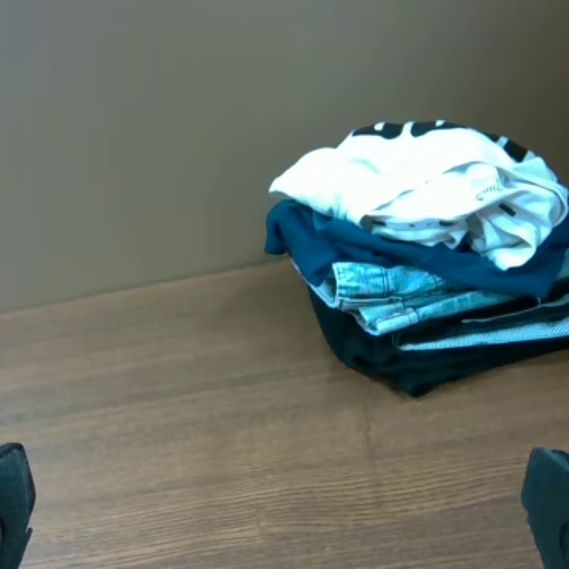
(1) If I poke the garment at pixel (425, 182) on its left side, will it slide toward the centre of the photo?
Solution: no
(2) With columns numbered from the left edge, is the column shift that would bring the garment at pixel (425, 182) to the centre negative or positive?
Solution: negative
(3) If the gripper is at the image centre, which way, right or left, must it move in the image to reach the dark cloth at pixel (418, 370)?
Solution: right
